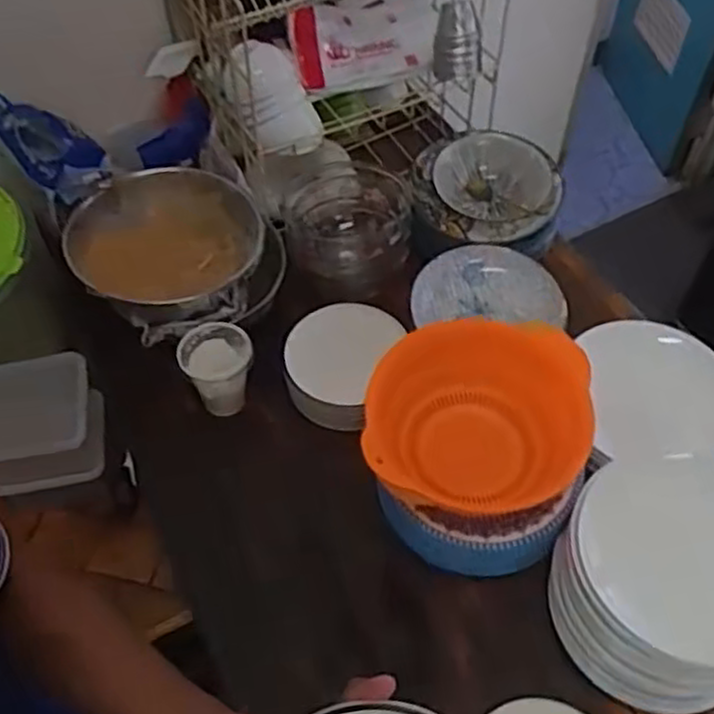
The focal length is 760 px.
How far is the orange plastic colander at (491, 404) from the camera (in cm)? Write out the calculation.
Endpoints: (365, 415), (594, 415)
Actual size ~ 25.0 cm
Size in pixels = 594 - 365 = 229 px
Depth = focal length * actual size / size in pixels = 760 * 25.0 / 229 = 83.0 cm
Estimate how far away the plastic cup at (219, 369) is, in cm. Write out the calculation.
Endpoints: (214, 321), (214, 416)
Actual size ~ 11.9 cm
Size in pixels = 416 - 321 = 95 px
Depth = focal length * actual size / size in pixels = 760 * 11.9 / 95 = 95.2 cm
